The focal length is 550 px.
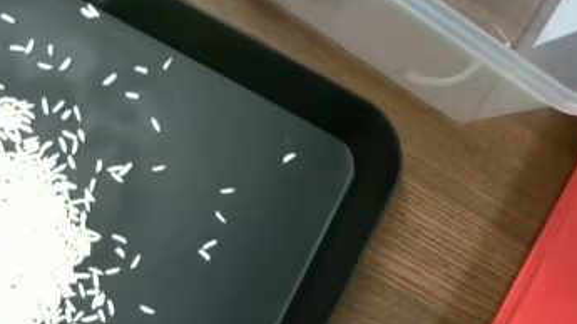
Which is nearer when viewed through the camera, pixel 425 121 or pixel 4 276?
pixel 4 276

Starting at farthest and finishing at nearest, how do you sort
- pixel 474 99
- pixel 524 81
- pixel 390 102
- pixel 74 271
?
pixel 390 102, pixel 74 271, pixel 474 99, pixel 524 81

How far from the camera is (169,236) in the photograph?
24.0 centimetres

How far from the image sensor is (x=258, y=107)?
248 mm

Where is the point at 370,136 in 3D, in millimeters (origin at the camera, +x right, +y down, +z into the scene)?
(34, -11, 227)

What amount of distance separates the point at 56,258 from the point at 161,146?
6.5cm

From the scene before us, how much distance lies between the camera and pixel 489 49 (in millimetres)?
160

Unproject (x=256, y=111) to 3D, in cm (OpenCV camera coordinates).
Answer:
(-1.4, -2.2, 24.8)

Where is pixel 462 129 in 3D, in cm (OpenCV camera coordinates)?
(8.5, -1.6, 26.2)

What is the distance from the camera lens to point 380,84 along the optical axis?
0.849ft

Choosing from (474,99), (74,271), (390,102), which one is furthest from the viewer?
(390,102)

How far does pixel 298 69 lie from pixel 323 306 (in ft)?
0.32

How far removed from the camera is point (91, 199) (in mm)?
238

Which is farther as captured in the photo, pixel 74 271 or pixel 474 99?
pixel 74 271

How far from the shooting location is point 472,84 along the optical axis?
0.640 feet

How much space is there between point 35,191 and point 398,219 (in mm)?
160

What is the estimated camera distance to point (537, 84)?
0.16 meters

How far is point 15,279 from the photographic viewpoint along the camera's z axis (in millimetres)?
232

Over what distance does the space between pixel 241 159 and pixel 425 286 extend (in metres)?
0.11

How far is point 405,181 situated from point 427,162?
14mm

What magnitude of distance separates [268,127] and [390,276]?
90 millimetres

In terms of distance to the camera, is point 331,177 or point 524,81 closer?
point 524,81

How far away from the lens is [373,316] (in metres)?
0.25
